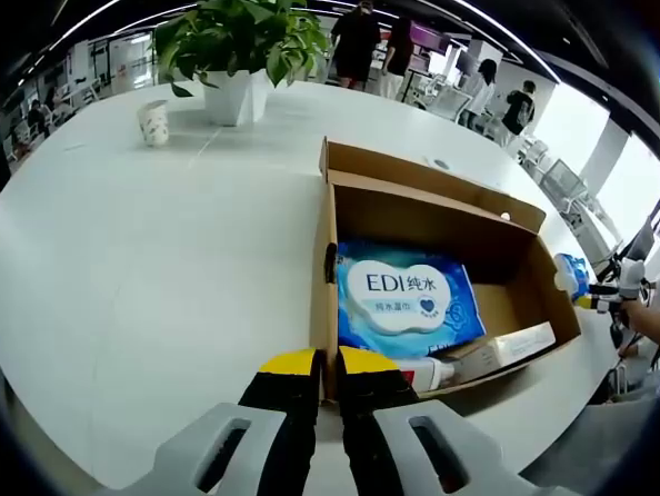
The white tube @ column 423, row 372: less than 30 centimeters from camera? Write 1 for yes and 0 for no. 1
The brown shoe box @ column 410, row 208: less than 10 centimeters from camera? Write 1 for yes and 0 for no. 0
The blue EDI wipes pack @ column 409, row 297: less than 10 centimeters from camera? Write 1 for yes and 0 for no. 0
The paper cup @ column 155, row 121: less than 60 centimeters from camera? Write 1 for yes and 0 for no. 1
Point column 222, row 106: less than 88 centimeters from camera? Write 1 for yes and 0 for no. 1
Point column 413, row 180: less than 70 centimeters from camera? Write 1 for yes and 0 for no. 1
